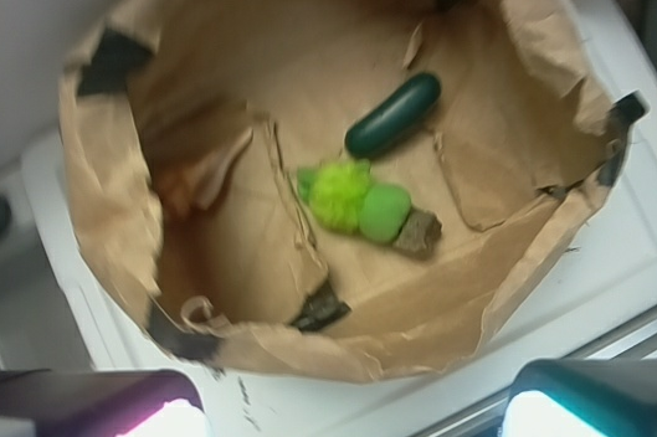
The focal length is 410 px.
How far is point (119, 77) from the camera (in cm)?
17.2
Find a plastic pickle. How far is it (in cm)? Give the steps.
Position in the image: (394, 116)
Edges: (351, 154), (439, 80)
Span in pixels = √((439 - 351)² + (154 - 80)²) = 115 px
Real span ≈ 7.1 cm
Distance = focal length × real span / span in pixels = 410 × 7.1 / 115 = 25.3 cm
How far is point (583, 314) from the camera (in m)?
0.26
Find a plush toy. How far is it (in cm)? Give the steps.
Position in the image: (363, 210)
Edges: (297, 179), (440, 225)
Span in pixels = √((440 - 297)² + (225 - 179)²) = 150 px
Real span ≈ 9.5 cm
Distance = focal length × real span / span in pixels = 410 × 9.5 / 150 = 26.0 cm
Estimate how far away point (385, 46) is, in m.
0.28
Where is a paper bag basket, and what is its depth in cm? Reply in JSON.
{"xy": [339, 348], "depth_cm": 14.6}
